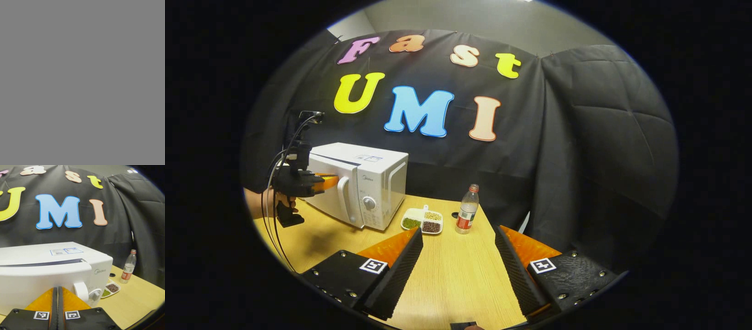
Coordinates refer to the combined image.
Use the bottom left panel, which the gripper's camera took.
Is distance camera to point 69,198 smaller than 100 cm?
Yes.
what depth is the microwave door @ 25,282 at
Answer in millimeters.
110
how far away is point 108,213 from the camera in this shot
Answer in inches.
31.6
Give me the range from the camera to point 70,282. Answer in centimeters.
14.5
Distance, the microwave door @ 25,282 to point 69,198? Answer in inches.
28.3
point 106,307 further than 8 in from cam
Yes.
